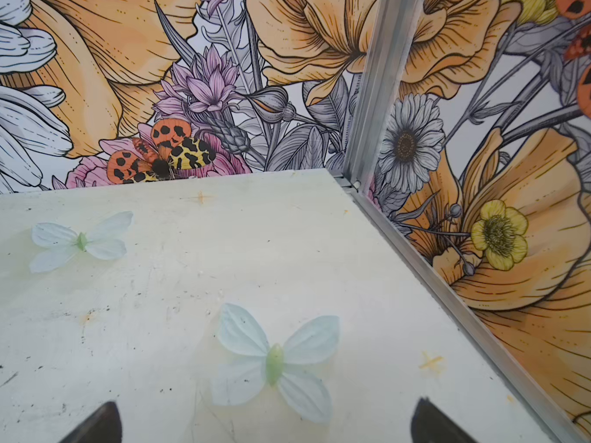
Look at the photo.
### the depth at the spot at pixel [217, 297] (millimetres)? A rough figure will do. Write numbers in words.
Two hundred fifty-five millimetres.

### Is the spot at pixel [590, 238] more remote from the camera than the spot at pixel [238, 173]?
No.

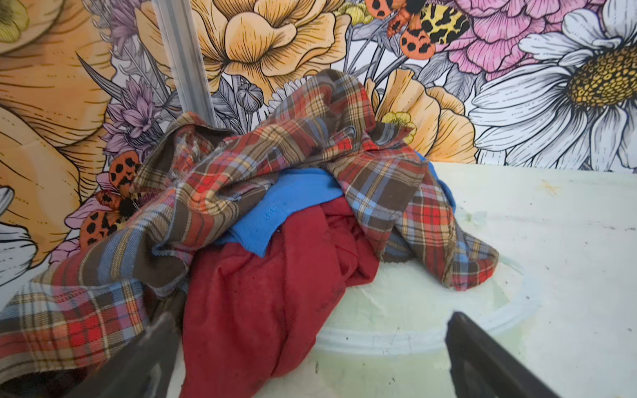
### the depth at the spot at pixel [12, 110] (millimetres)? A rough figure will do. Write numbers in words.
Two hundred thirty-eight millimetres.

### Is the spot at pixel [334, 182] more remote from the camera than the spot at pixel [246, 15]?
No.

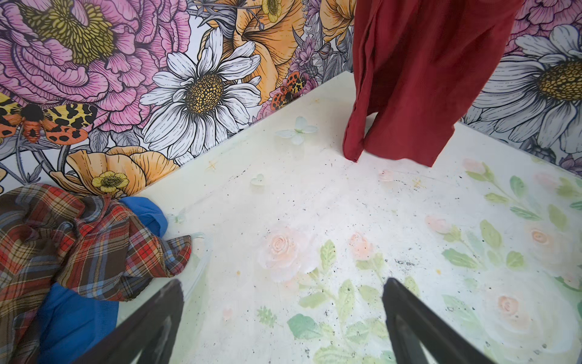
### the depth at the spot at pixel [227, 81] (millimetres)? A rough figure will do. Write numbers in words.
Five hundred fifteen millimetres.

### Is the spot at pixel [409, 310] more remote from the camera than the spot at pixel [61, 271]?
No.

